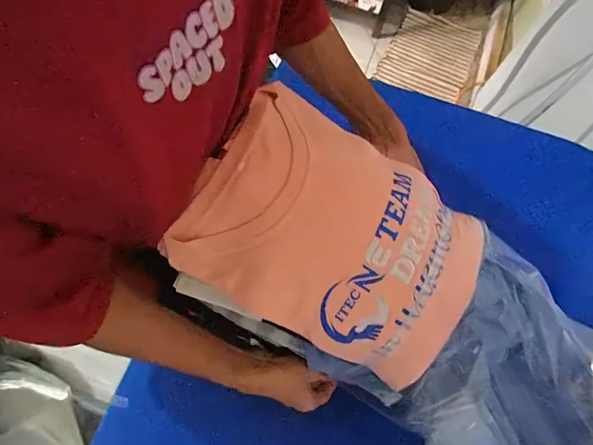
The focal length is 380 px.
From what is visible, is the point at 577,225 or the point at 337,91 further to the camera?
the point at 577,225

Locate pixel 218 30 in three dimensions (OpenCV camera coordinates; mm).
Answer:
(-56, -138, 271)

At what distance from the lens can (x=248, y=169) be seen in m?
0.386

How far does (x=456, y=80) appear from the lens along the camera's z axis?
6.022 feet

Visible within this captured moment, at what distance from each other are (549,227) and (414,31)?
1510 mm

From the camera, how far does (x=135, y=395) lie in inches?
20.71

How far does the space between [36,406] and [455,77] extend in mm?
2026

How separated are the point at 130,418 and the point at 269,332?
242 mm

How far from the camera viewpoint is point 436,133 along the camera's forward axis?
0.848 m

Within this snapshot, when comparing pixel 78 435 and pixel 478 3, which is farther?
pixel 478 3

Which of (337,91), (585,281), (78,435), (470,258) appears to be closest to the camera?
(470,258)

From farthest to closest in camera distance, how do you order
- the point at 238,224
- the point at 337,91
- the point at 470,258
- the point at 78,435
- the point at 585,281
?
1. the point at 78,435
2. the point at 585,281
3. the point at 337,91
4. the point at 470,258
5. the point at 238,224

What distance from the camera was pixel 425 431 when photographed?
501 millimetres

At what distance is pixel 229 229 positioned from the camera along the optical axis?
374mm

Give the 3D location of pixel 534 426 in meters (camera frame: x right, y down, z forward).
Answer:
(0.316, 0.271, 0.517)

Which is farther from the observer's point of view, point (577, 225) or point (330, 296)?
point (577, 225)

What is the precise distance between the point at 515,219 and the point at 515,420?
388 mm

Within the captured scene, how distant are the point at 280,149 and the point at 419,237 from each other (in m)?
0.170

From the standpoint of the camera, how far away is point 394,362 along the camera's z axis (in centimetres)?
41.6

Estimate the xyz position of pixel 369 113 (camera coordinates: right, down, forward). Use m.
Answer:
(0.098, -0.149, 0.522)

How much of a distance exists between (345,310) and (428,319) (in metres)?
0.088

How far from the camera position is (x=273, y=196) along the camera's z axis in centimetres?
37.7

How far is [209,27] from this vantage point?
0.867ft
